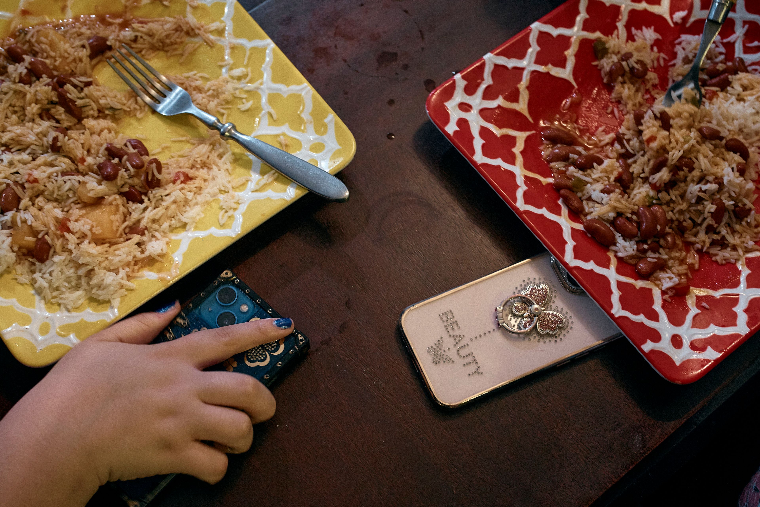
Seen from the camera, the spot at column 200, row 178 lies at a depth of 36 centimeters.
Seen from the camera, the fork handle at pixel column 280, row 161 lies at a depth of 35 centimeters.
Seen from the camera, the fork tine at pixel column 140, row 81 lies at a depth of 38 centimeters.
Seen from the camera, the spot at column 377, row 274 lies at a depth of 36 centimeters.
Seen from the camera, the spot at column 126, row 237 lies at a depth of 34 centimeters.
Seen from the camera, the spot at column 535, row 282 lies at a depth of 36 centimeters.
